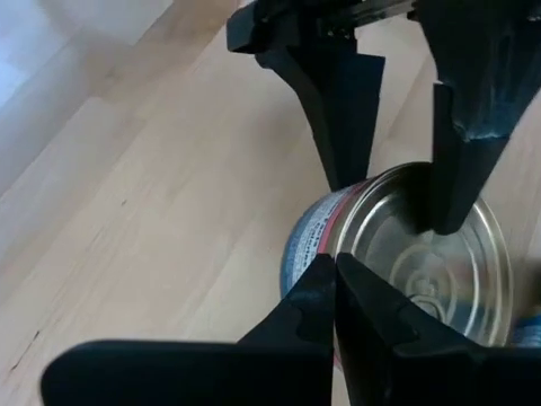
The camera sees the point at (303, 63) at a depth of 0.154 m.
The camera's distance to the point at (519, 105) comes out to 0.104 m.
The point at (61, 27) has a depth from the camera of 0.277 m.
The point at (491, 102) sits 0.105 m from the camera.
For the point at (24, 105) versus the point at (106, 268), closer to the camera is the point at (106, 268).
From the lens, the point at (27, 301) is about 0.197 m away.
